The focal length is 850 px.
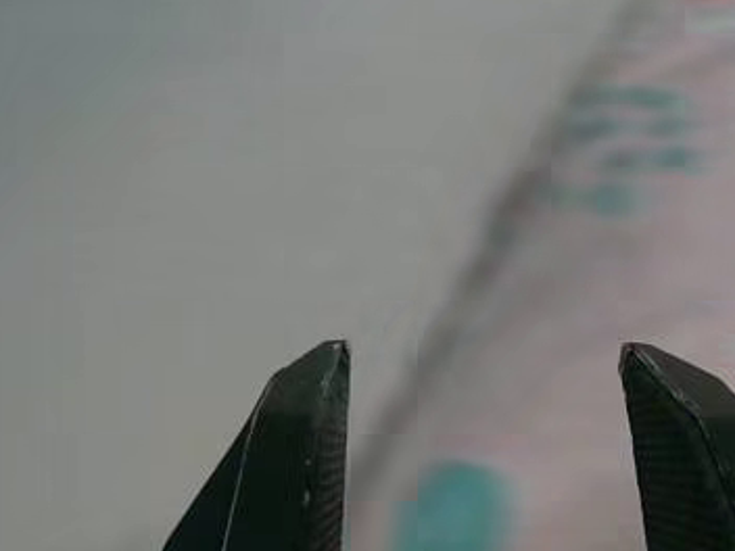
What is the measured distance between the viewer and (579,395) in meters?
0.262

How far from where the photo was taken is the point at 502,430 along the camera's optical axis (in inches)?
10.41

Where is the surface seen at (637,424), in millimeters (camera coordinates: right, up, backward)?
(35, -19, -108)

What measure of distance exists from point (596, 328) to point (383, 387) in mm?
133

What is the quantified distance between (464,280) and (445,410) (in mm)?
141

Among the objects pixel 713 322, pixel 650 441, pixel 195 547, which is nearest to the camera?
pixel 195 547

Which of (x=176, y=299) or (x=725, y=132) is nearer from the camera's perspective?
(x=725, y=132)

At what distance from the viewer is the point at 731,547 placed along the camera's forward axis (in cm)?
7.6

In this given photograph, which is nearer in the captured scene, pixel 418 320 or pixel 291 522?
pixel 291 522

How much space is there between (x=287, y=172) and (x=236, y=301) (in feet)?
0.297

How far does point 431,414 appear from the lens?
0.289m

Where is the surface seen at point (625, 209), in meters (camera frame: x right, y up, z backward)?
(0.095, 0.024, -0.305)

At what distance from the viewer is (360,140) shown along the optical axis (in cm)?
48.6

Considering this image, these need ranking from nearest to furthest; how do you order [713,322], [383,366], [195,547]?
1. [195,547]
2. [713,322]
3. [383,366]

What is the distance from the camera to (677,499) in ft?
0.297

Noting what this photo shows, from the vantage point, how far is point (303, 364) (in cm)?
10.3

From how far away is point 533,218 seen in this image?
34.1cm

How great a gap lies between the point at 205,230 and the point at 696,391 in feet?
1.238

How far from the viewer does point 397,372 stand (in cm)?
38.9

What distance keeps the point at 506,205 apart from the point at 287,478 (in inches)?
14.87

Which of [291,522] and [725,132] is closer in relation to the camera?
[291,522]

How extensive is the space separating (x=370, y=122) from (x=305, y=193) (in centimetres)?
6.6

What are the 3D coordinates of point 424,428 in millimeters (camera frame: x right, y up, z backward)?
(20, -52, -285)
